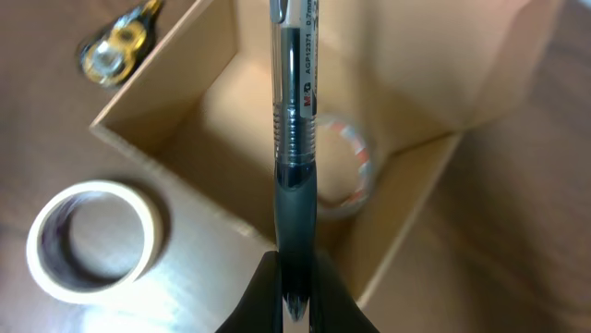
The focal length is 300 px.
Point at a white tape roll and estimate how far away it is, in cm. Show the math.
Position in the image: (75, 287)
Edges: (51, 199), (132, 280)
Span in the image = √((132 - 51)² + (280 - 199)²) = 115 px
Physical span ≈ 8.8 cm
Depth = focal length × physical span / span in the image = 300 × 8.8 / 115 = 23.0 cm
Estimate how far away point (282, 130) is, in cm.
7.6
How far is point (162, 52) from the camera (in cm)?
18.4
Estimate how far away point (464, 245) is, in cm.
29.5
